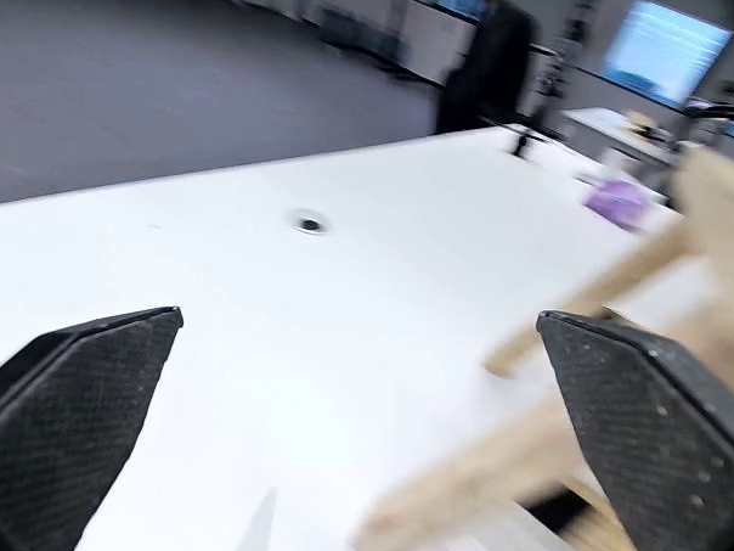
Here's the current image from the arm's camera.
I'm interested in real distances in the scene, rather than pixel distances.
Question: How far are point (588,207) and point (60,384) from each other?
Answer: 40.7 inches.

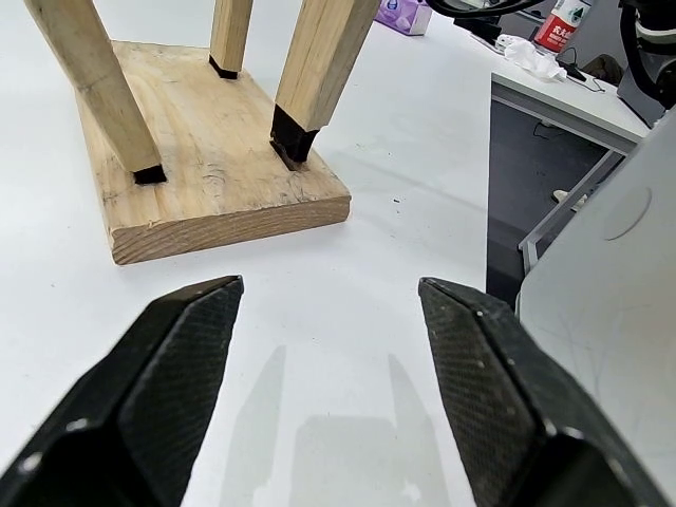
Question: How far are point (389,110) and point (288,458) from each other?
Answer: 15.1 inches.

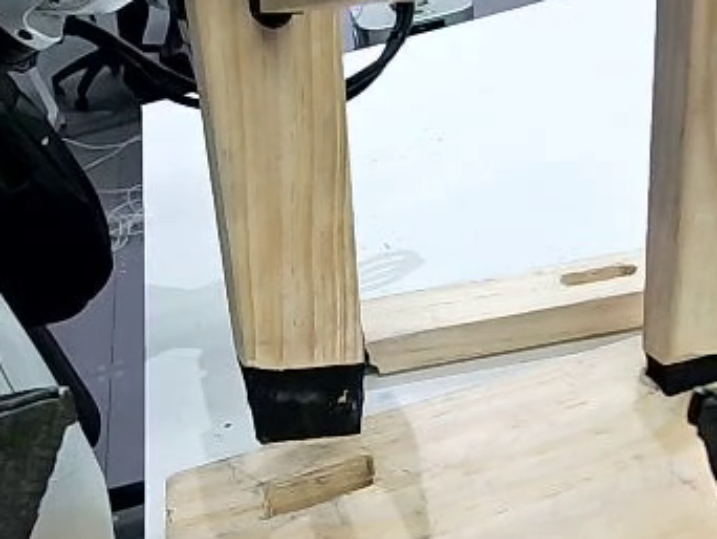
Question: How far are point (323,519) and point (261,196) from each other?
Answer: 3.8 inches.

